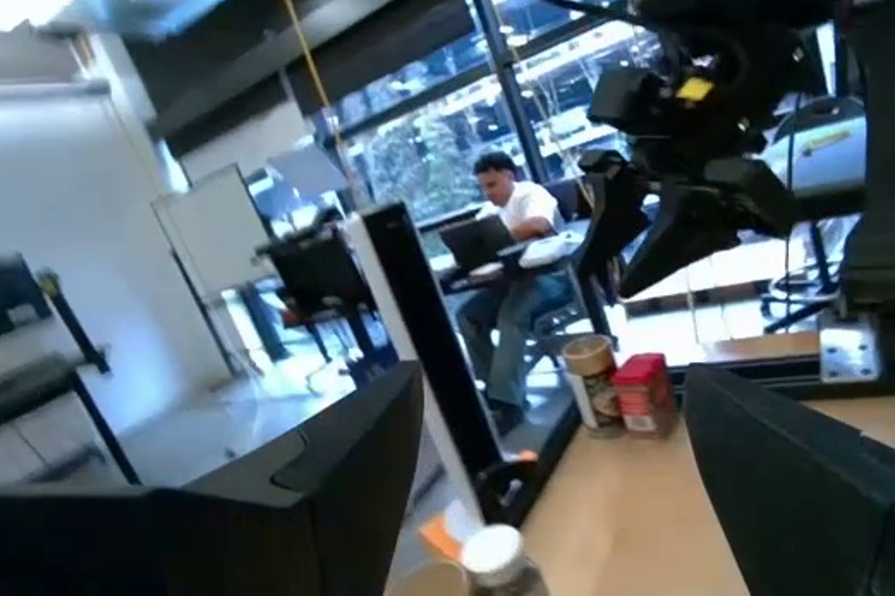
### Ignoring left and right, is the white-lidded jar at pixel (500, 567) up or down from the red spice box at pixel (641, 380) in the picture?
down

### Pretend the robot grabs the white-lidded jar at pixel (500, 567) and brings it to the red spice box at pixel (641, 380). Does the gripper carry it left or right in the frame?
right

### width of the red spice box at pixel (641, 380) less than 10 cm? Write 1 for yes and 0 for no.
1

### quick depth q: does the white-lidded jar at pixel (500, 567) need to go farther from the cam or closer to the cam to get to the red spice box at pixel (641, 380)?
farther

